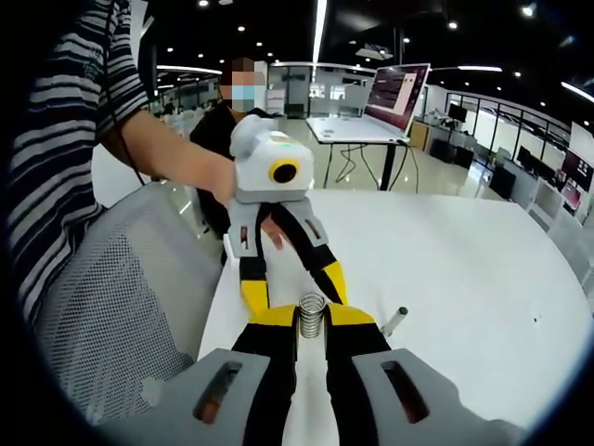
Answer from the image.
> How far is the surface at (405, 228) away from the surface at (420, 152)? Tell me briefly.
Around 488.5 centimetres.
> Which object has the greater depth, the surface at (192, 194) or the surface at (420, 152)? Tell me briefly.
The surface at (420, 152), I'd say.
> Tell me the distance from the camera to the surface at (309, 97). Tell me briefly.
Looks like 438.9 centimetres.
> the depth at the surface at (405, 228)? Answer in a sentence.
It's roughly 38.9 centimetres from the lens.
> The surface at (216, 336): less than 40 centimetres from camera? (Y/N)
Y
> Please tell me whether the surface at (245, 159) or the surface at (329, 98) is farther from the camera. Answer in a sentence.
The surface at (329, 98) is farther.
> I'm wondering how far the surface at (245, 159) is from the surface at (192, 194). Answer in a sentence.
It's about 91.6 centimetres.
